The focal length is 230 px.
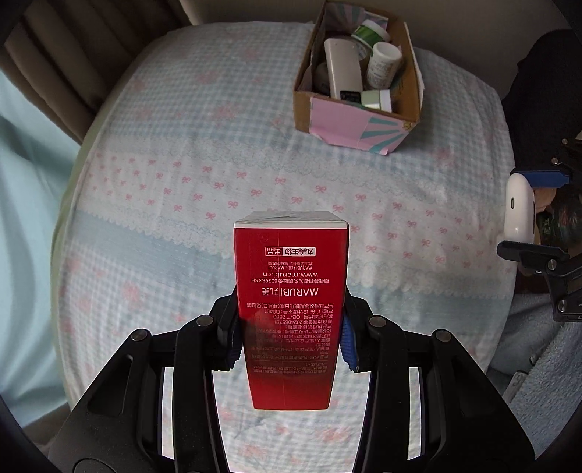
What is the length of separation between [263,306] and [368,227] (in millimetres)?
266

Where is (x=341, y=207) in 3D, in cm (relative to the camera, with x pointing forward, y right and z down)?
(32.2, 7.3, -4.2)

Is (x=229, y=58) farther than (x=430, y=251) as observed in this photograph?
Yes

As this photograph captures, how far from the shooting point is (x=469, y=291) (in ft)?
0.946

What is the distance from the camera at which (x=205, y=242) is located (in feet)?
1.049

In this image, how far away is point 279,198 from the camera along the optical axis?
1.071 feet

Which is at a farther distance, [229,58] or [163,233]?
[229,58]

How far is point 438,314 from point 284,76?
0.502 metres

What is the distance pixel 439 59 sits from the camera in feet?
1.140

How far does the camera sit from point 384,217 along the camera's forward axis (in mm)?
319

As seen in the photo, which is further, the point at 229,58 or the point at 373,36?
the point at 229,58

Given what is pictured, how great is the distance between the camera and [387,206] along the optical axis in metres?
0.320

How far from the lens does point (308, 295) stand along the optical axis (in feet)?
0.277

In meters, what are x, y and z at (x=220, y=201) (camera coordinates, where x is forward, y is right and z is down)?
(0.327, -0.105, -0.052)

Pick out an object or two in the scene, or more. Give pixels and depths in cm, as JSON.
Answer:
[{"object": "red box", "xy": [290, 298], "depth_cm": 8.5}, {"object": "bedspread", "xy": [163, 203], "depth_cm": 32.8}]

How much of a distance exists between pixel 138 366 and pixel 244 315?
4.7cm

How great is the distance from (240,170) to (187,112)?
0.177 metres

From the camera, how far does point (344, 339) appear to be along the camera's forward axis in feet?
0.286
